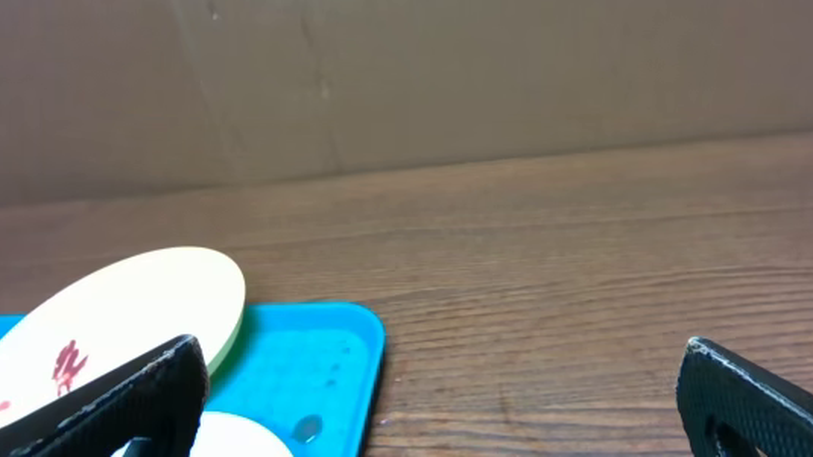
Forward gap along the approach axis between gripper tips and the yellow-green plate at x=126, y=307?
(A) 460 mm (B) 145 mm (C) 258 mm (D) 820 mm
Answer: (C)
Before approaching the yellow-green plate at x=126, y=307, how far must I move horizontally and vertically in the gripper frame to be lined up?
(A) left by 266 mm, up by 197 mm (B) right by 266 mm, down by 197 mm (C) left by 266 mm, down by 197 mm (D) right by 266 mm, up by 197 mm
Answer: (C)
